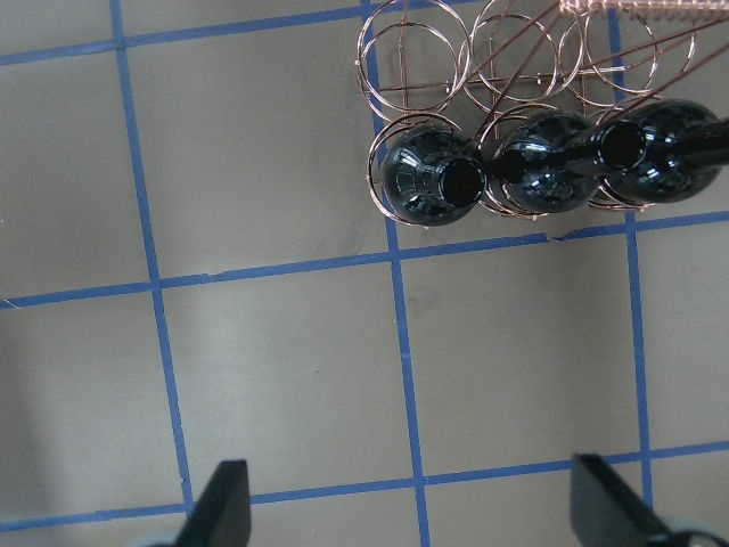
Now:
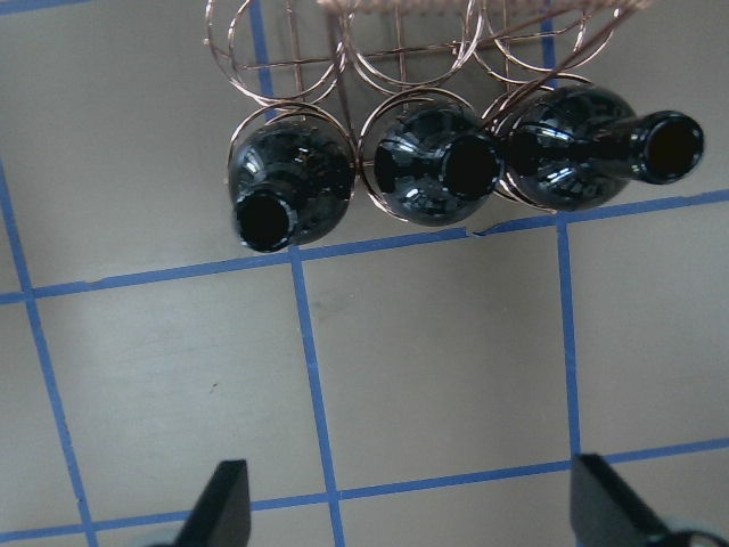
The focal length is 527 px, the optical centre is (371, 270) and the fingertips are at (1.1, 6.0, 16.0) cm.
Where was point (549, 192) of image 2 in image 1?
[647, 185]
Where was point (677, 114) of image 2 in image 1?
out of view
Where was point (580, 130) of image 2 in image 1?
[679, 132]
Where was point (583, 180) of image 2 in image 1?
[677, 176]
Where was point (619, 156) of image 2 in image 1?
[718, 147]
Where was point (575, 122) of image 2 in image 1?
[673, 127]
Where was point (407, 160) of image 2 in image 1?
[535, 155]
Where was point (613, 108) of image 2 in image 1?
[703, 116]
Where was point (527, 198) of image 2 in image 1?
[620, 196]
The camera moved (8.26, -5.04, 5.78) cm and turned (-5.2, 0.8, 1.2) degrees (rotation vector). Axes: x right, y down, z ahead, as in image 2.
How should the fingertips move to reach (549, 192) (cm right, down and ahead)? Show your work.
Same point in image 1: (647, 185)
Lens distortion: small
With the camera's turn undone = (647, 185) rotated by (5.2, -0.8, -1.2) degrees = (641, 130)
Parallax in x = 641 - 549 = 92 px
Pixels from centre = 641 - 371 = 270 px
Depth = (focal length * move right - pixels from centre * move ahead) / parallax = (527 * 8.26 - 270 * 5.78) / 92 = (4353.02 - 1560.6) / 92 = 2792.42 / 92 = 30.4 cm
Right of the camera = (x - centre x) * depth / focal length = (549 - 371) * 30.4 / 527 = 10.3 cm
Down from the camera = (y - centre y) * depth / focal length = (192 - 270) * 30.4 / 527 = -4.5 cm
Offset = (right, down, depth) - fingertips = (10.3, -4.5, 30.4) - (1.1, 6.0, 16.0) = (9.2, -10.5, 14.4) cm
Would closing now pinch that exact spot? no
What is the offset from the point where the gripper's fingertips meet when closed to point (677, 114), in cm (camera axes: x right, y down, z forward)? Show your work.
Same point in image 1: out of view, so can't triangulate
Estimated depth: about 20.3 cm
Right of the camera = (x - centre x) * depth / focal length = (677 - 371) * 20.3 / 527 = 11.8 cm
Down from the camera = (y - centre y) * depth / focal length = (114 - 270) * 20.3 / 527 = -6.0 cm
Offset = (right, down, depth) - fingertips = (11.8, -6.0, 20.3) - (1.1, 6.0, 16.0) = (10.7, -12.0, 4.3) cm
Would closing now pinch that exact spot? no
